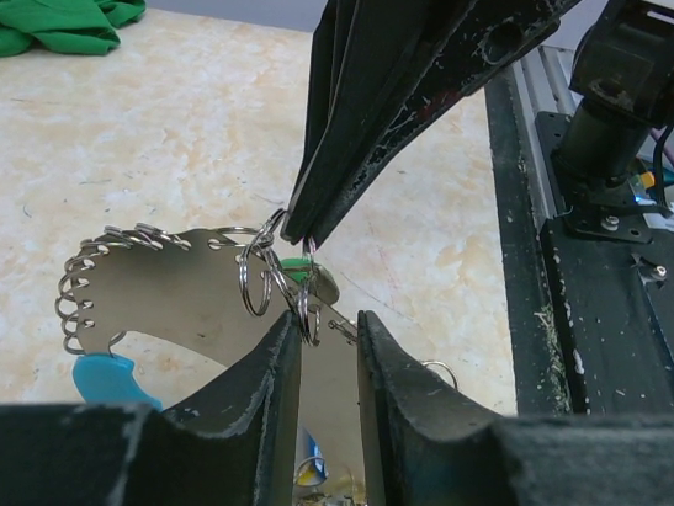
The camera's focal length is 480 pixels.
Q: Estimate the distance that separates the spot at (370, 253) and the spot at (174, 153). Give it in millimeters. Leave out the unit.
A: 201
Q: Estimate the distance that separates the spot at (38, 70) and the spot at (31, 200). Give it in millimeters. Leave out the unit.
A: 222
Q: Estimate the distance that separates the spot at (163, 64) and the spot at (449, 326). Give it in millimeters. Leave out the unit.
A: 437
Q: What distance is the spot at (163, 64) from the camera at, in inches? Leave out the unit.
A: 21.3
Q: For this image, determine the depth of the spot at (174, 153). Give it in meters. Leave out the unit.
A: 0.424
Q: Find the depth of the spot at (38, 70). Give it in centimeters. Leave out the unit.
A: 50.3
